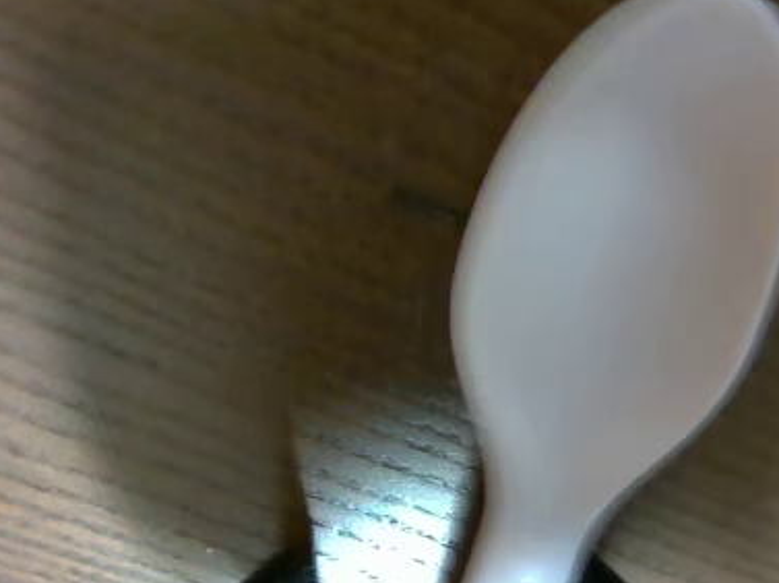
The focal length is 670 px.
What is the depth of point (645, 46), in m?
0.069
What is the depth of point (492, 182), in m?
0.075
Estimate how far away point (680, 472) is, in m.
0.092
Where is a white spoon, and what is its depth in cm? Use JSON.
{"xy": [635, 226], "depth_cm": 7.6}
